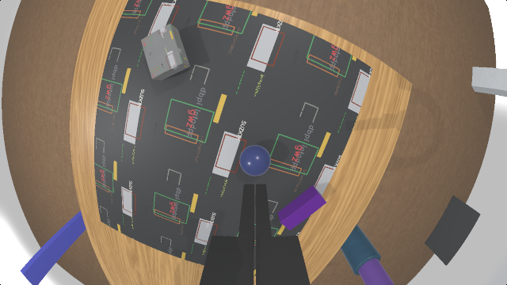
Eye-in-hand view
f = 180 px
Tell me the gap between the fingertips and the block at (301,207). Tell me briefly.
My estimate: 17.6 cm.
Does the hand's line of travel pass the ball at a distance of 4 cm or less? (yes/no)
yes
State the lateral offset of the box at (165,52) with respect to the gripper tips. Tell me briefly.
About 11.5 cm to the left, I think.
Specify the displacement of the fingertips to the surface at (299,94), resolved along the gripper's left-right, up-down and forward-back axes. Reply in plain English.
Should be 6.4 cm to the right, 5.9 cm up and 15.3 cm forward.
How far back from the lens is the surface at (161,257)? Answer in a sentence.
The surface at (161,257) sits about 32.8 cm away.
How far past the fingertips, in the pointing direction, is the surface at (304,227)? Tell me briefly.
About 14.9 cm.
